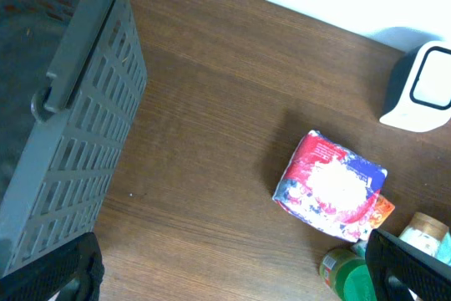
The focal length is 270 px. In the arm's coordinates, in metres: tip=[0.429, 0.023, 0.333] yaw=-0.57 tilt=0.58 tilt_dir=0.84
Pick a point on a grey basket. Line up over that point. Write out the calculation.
Grey basket: pixel (46, 155)
Where the gripper would land: (213, 196)
Offset right in the picture ≈ -0.122 m
Offset up in the picture ≈ 0.040 m
Picture right, in the arm's axes = (cos(yaw), sin(yaw)) = (cos(-0.57), sin(-0.57)) = (0.842, -0.540)
Picture up, in the arm's axes = (-sin(yaw), cos(yaw)) = (0.540, 0.842)
Move = offset right × picture right + offset up × picture up = -0.122 × (0.842, -0.540) + 0.040 × (0.540, 0.842) = (-0.081, 0.100) m
New position = tip + move = (0.429, 0.023) + (-0.081, 0.100) = (0.348, 0.123) m
Length of the move = √((-0.081)² + 0.100²) = 0.129 m
Lined up already (within 0.02 m)? 0.129 ≥ 0.02, so no
